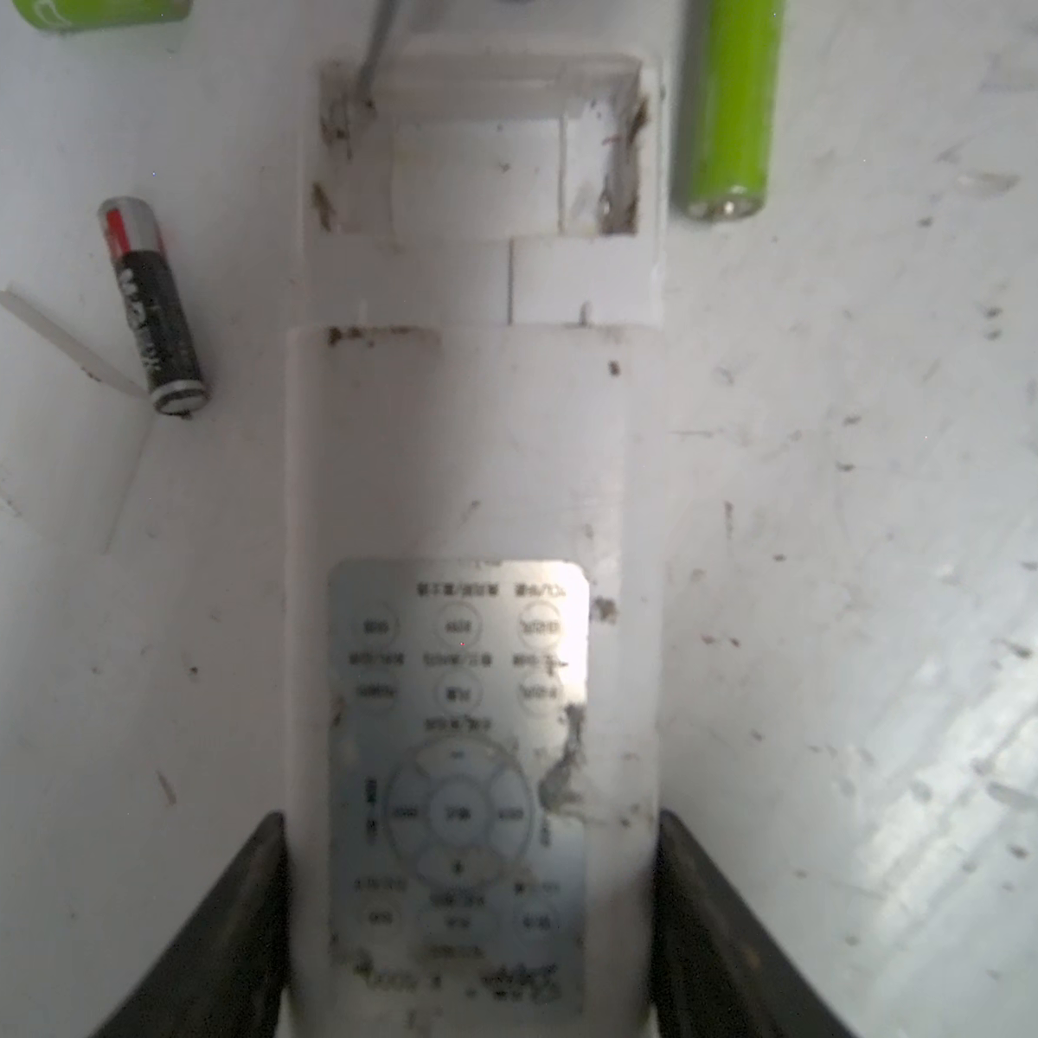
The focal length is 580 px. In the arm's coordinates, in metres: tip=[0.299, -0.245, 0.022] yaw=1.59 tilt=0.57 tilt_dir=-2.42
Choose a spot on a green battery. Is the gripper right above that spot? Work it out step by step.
Green battery: at (745, 160)
Spot straight below the gripper: (463, 843)
Gap right in the picture ≈ 0.040 m
Gap up in the picture ≈ 0.095 m
Picture right, in the arm's axes = (cos(yaw), sin(yaw)) = (cos(1.59), sin(1.59)) = (-0.019, 1.000)
Picture up, in the arm's axes = (-sin(yaw), cos(yaw)) = (-1.000, -0.019)
Move = gap right × picture right + gap up × picture up = 0.040 × (-0.019, 1.000) + 0.095 × (-1.000, -0.019) = (-0.096, 0.038) m
Target = tip + move = (0.299, -0.245) + (-0.096, 0.038) = (0.203, -0.207) m
Length of the move = √((-0.096)² + 0.038²) = 0.103 m
Lined up (within 0.02 m)? 0.103 ≥ 0.02, so no
